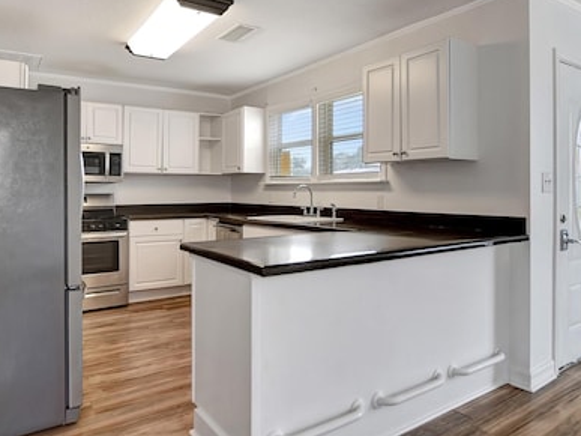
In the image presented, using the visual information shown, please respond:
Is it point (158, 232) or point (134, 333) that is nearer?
point (134, 333)

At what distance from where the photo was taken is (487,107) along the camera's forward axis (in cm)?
287

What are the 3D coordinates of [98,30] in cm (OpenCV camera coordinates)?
(-152, -148, 333)

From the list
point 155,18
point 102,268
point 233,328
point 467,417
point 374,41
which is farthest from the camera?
point 102,268

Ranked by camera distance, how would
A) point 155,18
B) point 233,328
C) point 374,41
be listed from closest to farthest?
point 233,328 → point 155,18 → point 374,41

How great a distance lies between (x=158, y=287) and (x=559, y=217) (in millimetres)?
3843

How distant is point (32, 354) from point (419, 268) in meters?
1.97

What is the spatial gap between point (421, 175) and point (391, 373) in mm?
1666

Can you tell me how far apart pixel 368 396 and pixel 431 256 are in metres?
0.76

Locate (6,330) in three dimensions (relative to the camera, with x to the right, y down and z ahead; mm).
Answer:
(-1352, 525, 2118)

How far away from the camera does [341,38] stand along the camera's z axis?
363 centimetres

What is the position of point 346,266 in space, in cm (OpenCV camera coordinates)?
(25, 21, 200)

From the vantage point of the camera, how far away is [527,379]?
2.73m

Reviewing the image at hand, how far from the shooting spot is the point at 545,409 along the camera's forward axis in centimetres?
251

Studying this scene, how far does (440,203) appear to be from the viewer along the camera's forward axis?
322cm

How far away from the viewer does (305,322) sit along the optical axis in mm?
1899

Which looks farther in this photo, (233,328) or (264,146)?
(264,146)

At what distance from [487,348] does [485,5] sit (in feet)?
7.12

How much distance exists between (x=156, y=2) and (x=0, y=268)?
1.91 metres

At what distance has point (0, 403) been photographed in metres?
2.13

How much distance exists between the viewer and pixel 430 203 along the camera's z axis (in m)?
3.31

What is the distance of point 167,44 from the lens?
3394 mm
